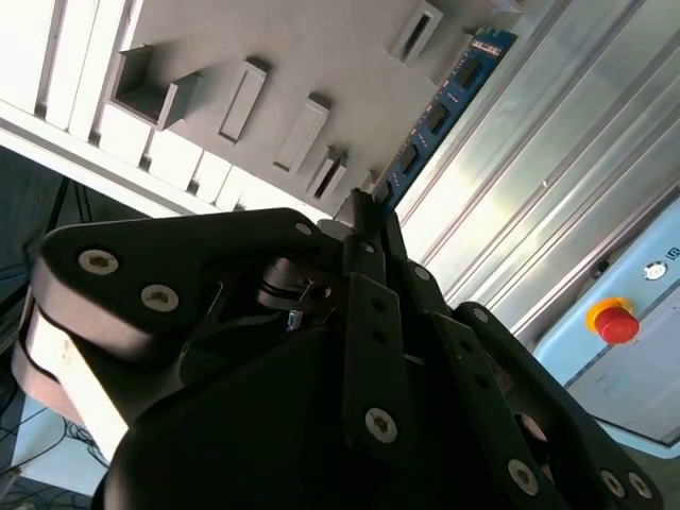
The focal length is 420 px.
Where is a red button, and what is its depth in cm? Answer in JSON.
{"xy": [617, 326], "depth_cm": 32.2}
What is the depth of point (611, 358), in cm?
36.9
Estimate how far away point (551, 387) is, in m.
0.105
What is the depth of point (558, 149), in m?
0.309
